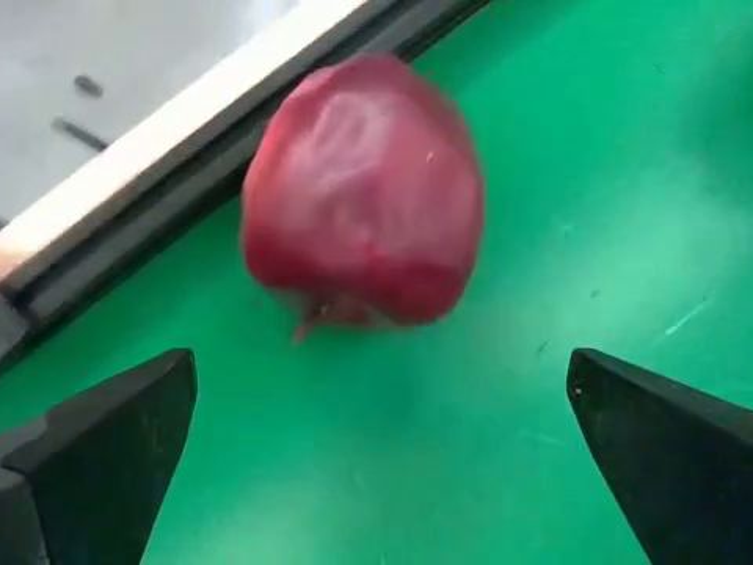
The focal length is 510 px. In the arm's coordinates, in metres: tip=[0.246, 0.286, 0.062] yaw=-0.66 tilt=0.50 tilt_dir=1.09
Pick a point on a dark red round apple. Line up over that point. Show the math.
Dark red round apple: pixel (363, 193)
Spot straight below the gripper: (390, 370)
Offset right in the picture ≈ -0.005 m
Offset up in the picture ≈ 0.041 m
Picture right, in the arm's axes = (cos(yaw), sin(yaw)) = (cos(-0.66), sin(-0.66)) = (0.790, -0.613)
Picture up, in the arm's axes = (-sin(yaw), cos(yaw)) = (0.613, 0.790)
Move = offset right * picture right + offset up * picture up = -0.005 * (0.790, -0.613) + 0.041 * (0.613, 0.790) = (0.021, 0.035) m
New position = tip + move = (0.246, 0.286) + (0.021, 0.035) = (0.267, 0.321) m
Length of the move = sqrt(0.021^2 + 0.035^2) = 0.041 m
Lined up before moving (within 0.02 m)? 0.041 >= 0.02, so no
